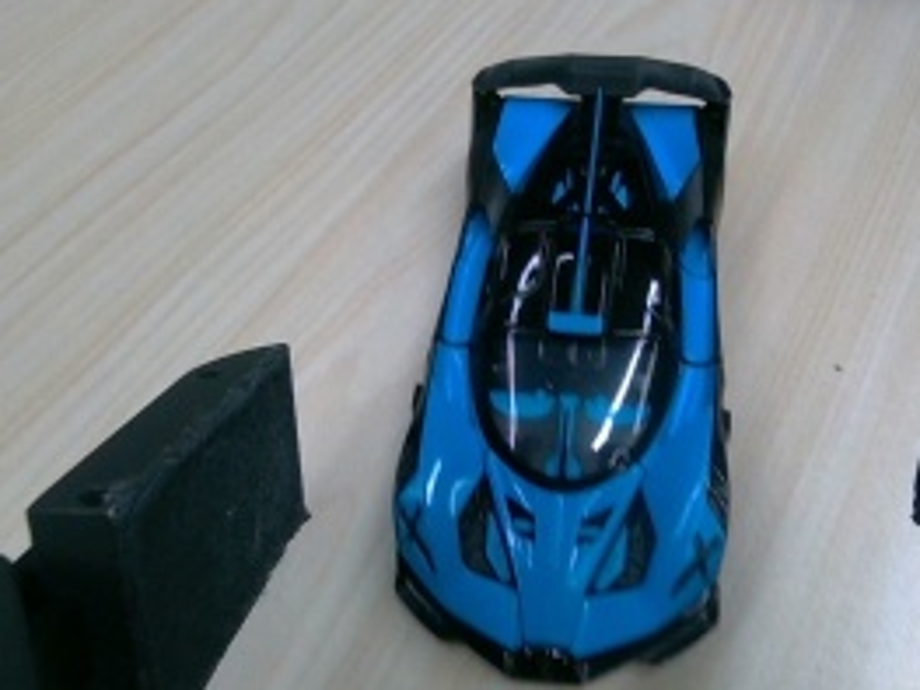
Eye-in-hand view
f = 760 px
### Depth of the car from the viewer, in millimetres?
151 millimetres

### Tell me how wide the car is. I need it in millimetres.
64 millimetres

